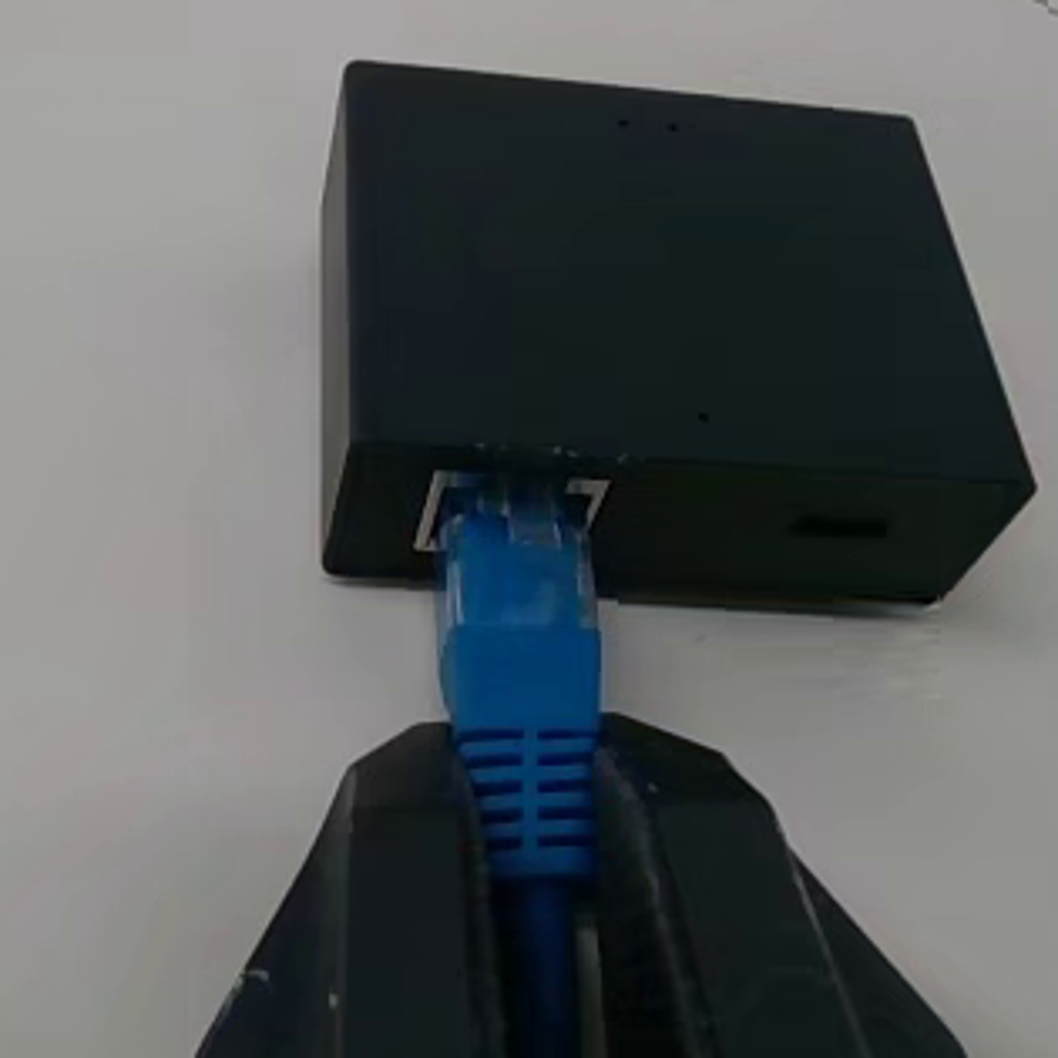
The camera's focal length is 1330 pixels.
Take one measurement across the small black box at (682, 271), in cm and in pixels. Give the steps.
Actual size ≈ 4.6 cm
Endpoints: (660, 598), (695, 96)
Size in the image = √((695 - 660)² + (598 - 96)²) = 503 px
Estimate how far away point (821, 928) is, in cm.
7.1
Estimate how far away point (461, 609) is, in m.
0.092
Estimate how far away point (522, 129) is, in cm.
11.3
